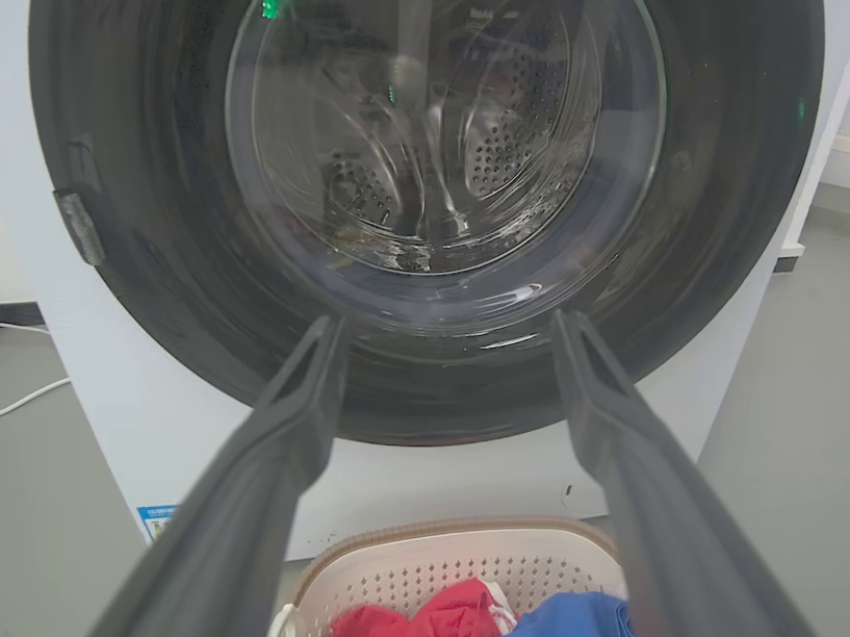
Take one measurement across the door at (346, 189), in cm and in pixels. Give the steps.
Actual size: about 48.1 cm
Edge pixels: (55, 189), (789, 189)
Size in pixels = 789 - 55 = 734 px
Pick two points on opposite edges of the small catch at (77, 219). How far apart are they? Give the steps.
Actual size: about 4.7 cm
Edge pixels: (65, 193), (99, 266)
Size in pixels = sqrt((99 - 65)^2 + (266 - 193)^2) = 81 px
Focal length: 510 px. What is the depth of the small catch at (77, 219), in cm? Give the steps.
Distance = focal length * actual size / size in pixels = 510 * 4.7 / 81 = 29.6 cm
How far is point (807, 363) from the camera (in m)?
0.951
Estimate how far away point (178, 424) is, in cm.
43.5
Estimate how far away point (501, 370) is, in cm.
42.3
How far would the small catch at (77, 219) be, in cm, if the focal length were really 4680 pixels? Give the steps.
Distance = focal length * actual size / size in pixels = 4680 * 4.7 / 81 = 271.6 cm
